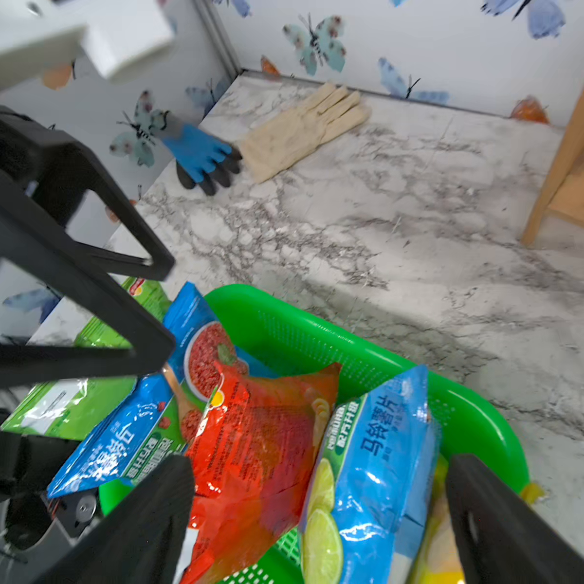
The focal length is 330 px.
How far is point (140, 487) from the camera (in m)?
0.076
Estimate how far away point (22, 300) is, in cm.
62.4
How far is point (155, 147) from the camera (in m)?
0.731
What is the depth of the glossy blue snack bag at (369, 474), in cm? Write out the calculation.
Physical size ≈ 7.1 cm
Opposite edges: (316, 466), (430, 485)
Size in the image = √((430 − 316)² + (485 − 466)²) = 116 px
Distance = focal length × physical size / size in the image = 330 × 7.1 / 116 = 20.2 cm
